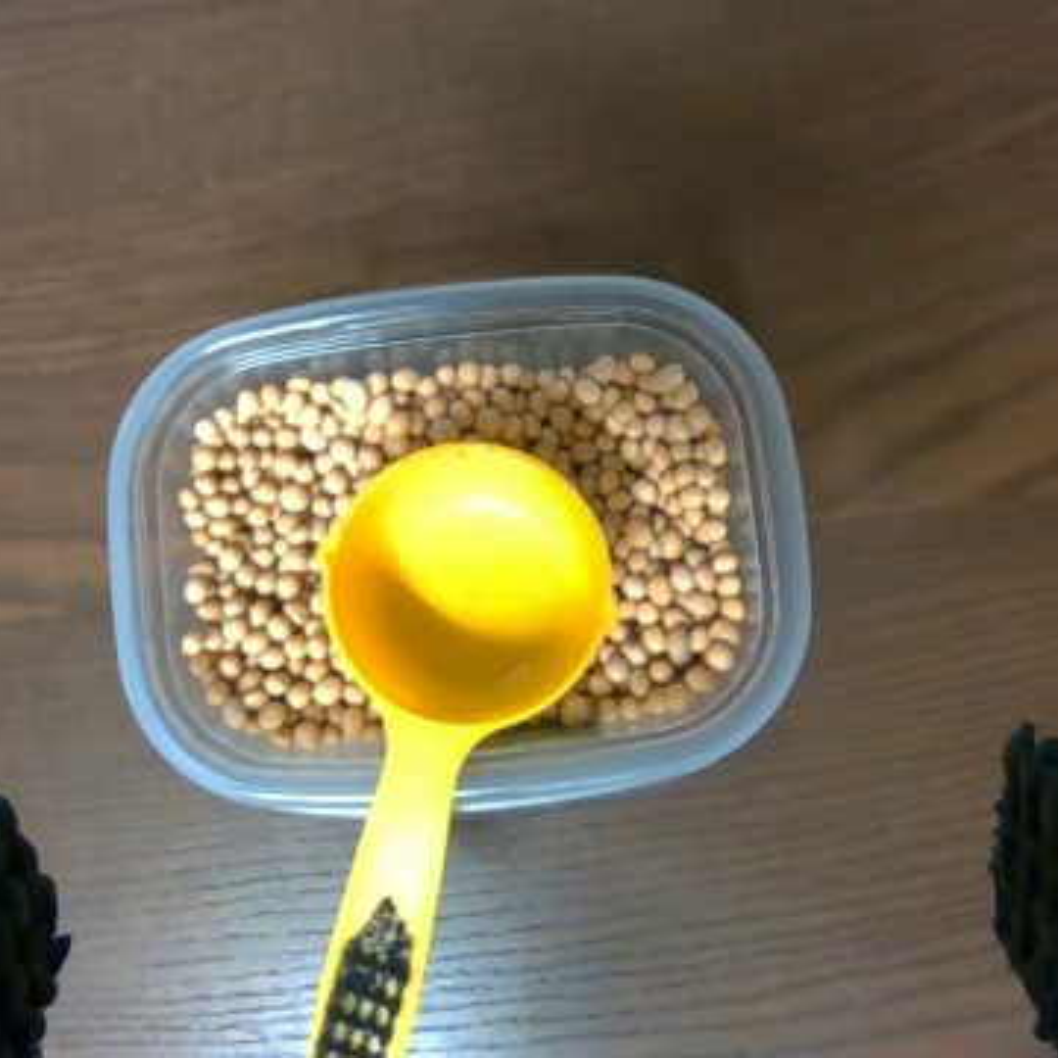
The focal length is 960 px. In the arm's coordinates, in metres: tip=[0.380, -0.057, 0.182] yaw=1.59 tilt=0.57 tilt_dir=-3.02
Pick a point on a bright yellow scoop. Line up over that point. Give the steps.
Bright yellow scoop: pixel (471, 612)
Where the gripper would land: (523, 754)
Error right in the image ≈ -0.011 m
Error up in the image ≈ 0.032 m
Image right, in the arm's axes = (cos(yaw), sin(yaw)) = (cos(1.59), sin(1.59)) = (-0.019, 1.000)
Image up, in the arm's axes = (-sin(yaw), cos(yaw)) = (-1.000, -0.019)
Move = error right × image right + error up × image up = -0.011 × (-0.019, 1.000) + 0.032 × (-1.000, -0.019) = (-0.032, -0.012) m
Goal = tip + move = (0.380, -0.057) + (-0.032, -0.012) = (0.348, -0.069) m
Length of the move = √((-0.032)² + (-0.012)²) = 0.034 m
Lined up before the move (within 0.02 m)? 0.034 ≥ 0.02, so no
